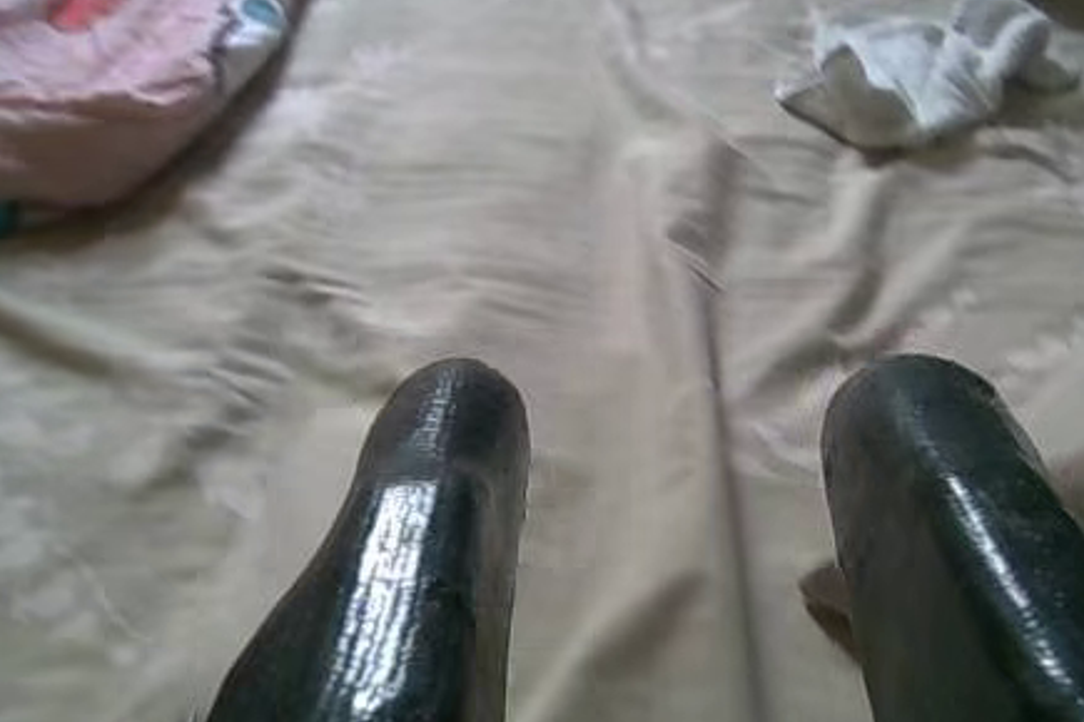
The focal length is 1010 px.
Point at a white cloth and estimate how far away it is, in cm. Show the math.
Location: (898, 83)
Edge pixels: (788, 109), (1050, 40)
Size in the image = sqrt((1050 - 788)^2 + (109 - 40)^2) = 271 px
Physical size ≈ 16.9 cm
Depth = focal length * physical size / size in the image = 1010 * 16.9 / 271 = 63.0 cm
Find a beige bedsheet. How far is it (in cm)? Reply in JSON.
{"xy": [522, 155], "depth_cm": 57.4}
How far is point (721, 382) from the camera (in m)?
0.432
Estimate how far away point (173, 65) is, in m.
0.575
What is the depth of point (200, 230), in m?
0.525
